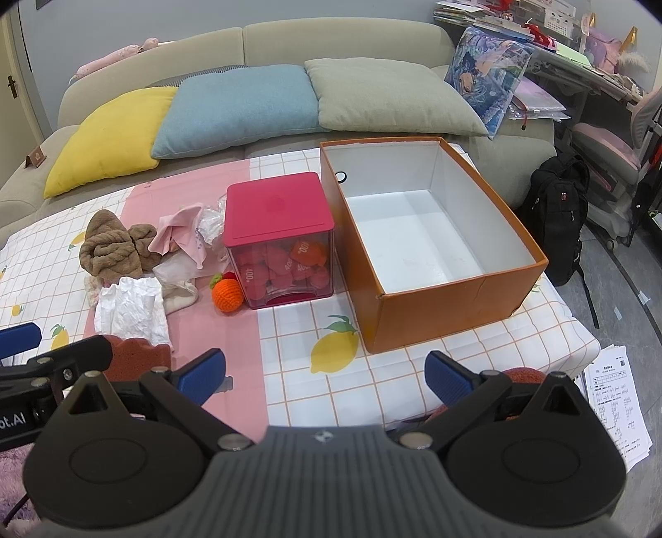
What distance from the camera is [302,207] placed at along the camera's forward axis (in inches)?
13.48

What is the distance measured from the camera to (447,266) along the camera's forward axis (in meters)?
0.440

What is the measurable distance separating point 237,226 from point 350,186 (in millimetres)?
258

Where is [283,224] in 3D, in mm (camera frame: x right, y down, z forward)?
(-47, -57, 325)

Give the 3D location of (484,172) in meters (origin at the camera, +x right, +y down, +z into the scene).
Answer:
(0.475, -0.321, 0.814)

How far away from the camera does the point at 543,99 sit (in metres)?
0.736

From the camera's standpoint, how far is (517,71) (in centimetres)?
62.0

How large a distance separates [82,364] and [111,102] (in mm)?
1103

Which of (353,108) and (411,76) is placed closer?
(353,108)

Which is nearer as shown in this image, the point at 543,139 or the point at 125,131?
the point at 125,131

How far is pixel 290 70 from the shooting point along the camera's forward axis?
0.758 metres

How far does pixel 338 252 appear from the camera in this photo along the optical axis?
42.6 cm

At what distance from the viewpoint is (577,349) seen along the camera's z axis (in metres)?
0.340

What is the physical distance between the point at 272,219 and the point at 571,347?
0.450 metres

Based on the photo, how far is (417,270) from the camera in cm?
43.7

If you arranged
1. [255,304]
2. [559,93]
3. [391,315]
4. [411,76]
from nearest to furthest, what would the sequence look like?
[391,315] → [255,304] → [411,76] → [559,93]

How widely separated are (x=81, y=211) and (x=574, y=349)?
102.7 centimetres

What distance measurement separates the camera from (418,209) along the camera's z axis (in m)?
0.519

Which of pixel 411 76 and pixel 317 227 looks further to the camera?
pixel 411 76

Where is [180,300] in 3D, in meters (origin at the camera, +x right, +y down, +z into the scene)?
(-0.207, 0.031, 0.400)

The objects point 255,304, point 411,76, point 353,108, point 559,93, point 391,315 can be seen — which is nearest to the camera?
point 391,315

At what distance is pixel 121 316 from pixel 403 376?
0.349 m

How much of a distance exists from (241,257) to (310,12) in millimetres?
1410
